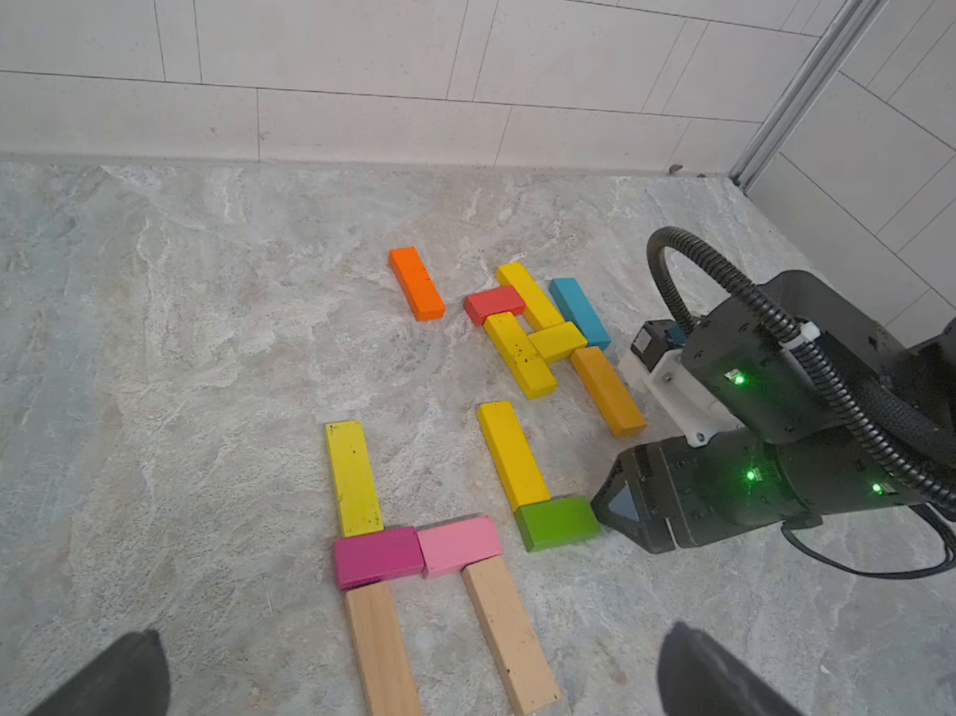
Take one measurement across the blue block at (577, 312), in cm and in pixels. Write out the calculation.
Physical span ≈ 8.7 cm
Edge pixels: (557, 278), (600, 348)
Apparent span = √((600 − 557)² + (348 − 278)²) = 82 px
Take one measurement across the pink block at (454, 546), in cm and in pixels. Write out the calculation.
Physical span ≈ 5.7 cm
Edge pixels: (423, 554), (498, 535)
Apparent span = √((498 − 423)² + (554 − 535)²) = 77 px
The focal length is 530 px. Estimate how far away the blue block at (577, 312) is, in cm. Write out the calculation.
Distance from the camera = focal length × physical span / apparent span = 530 × 8.7 / 82 = 56.2 cm
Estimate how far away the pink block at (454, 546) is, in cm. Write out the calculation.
Distance from the camera = focal length × physical span / apparent span = 530 × 5.7 / 77 = 39.2 cm
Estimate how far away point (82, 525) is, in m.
0.344
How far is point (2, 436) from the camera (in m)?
0.368
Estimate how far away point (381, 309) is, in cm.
51.4
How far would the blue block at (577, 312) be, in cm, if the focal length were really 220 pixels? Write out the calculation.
Distance from the camera = focal length × physical span / apparent span = 220 × 8.7 / 82 = 23.3 cm
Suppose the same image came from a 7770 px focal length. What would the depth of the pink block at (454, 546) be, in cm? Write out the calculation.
Distance from the camera = focal length × physical span / apparent span = 7770 × 5.7 / 77 = 575.2 cm
